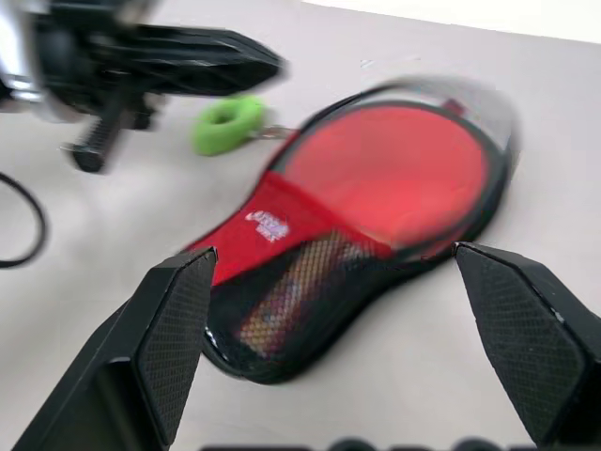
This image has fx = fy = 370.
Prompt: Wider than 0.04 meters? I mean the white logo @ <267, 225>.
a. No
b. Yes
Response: a

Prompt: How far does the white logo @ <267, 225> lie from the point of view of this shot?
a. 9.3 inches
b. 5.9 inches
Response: a

